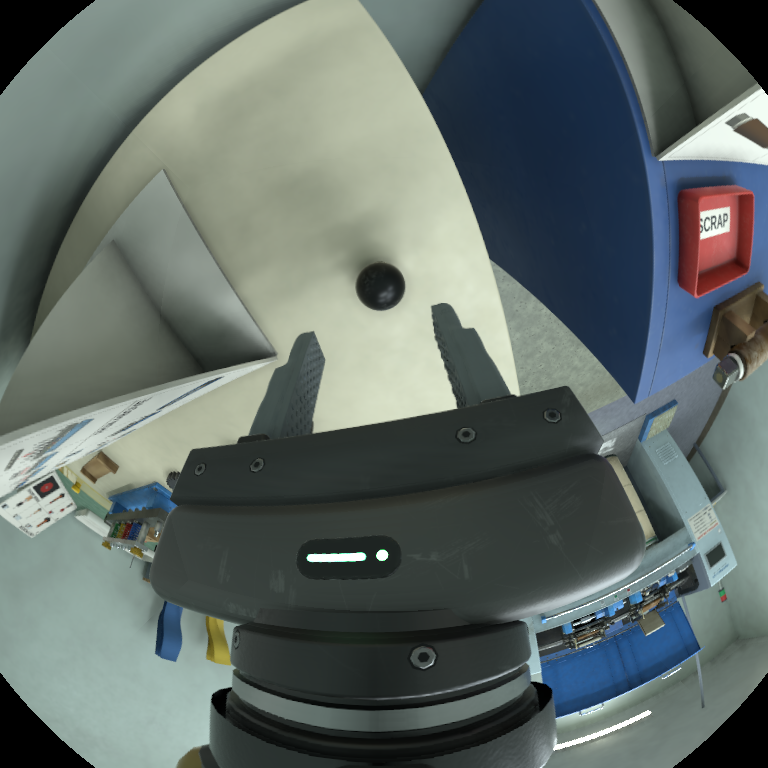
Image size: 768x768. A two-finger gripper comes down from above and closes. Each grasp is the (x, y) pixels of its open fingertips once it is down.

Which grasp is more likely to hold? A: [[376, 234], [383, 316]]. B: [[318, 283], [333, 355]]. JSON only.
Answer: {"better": "A", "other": "misses"}

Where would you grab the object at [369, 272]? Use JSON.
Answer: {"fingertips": [[341, 279], [417, 276]]}

